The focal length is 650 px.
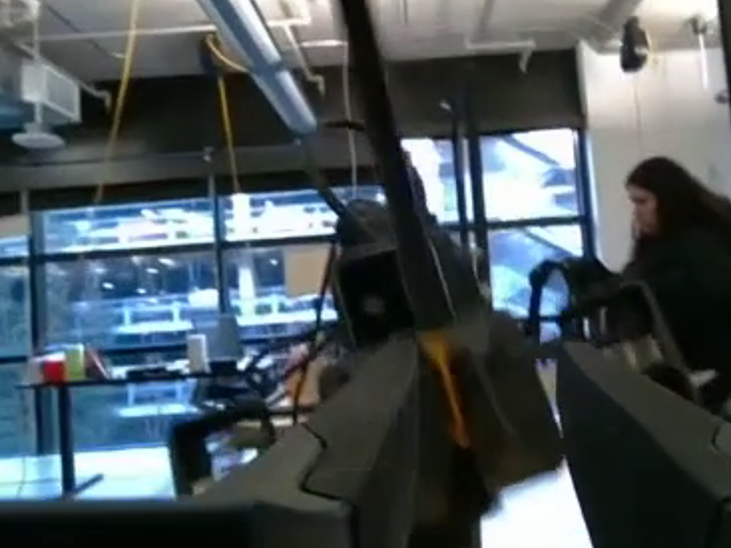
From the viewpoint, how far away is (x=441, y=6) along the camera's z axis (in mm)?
3959

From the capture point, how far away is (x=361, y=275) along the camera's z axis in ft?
0.873

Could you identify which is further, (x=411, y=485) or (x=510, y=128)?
(x=510, y=128)

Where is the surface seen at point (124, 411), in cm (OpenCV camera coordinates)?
(-158.2, 90.9, 446.9)

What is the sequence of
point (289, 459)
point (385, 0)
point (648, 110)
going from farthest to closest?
point (648, 110)
point (385, 0)
point (289, 459)

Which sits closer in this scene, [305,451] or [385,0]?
[305,451]

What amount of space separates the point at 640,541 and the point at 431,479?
10.0 centimetres

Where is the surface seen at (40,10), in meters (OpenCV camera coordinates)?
(-1.801, -1.470, 3.752)

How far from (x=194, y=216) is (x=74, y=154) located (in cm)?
94.5

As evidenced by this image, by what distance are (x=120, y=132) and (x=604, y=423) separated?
509.4 centimetres

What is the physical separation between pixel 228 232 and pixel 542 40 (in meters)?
2.588

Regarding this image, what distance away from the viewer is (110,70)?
4.576m

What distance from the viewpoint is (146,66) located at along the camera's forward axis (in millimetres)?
4551

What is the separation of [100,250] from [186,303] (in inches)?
28.48

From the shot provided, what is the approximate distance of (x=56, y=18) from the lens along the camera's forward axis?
3.944m

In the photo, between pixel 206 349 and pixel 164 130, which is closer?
pixel 206 349

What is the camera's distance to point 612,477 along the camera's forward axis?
0.080m

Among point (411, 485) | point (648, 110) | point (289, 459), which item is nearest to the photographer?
point (289, 459)

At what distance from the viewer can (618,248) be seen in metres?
4.349

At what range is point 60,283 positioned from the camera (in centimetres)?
474.8

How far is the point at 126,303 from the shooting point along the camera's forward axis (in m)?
4.679

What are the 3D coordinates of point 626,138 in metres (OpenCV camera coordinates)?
(1.833, -0.952, 4.350)

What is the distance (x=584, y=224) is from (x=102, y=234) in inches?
134.16
